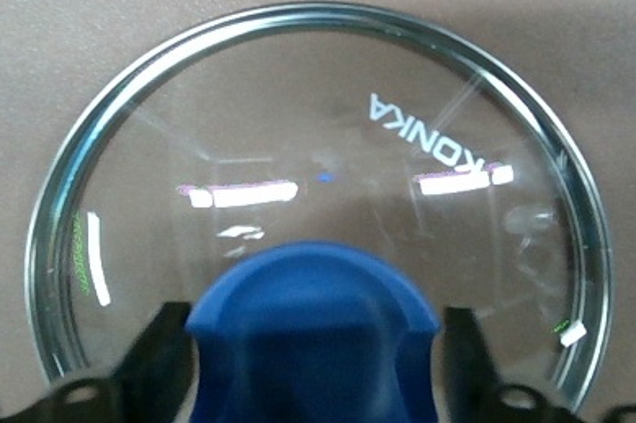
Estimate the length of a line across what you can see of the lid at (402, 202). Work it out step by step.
True span ≈ 16.5 cm
Edge pixels: (46, 181), (601, 214)
Span in pixels = sqrt((601 - 46)^2 + (214 - 181)^2) = 556 px
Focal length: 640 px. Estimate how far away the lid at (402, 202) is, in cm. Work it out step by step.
Distance from the camera = focal length * true span / span in pixels = 640 * 16.5 / 556 = 19.0 cm
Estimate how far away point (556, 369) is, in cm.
19.7
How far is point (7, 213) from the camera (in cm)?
19.0
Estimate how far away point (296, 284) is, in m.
0.137
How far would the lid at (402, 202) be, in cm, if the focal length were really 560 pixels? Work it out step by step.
Distance from the camera = focal length * true span / span in pixels = 560 * 16.5 / 556 = 16.6 cm
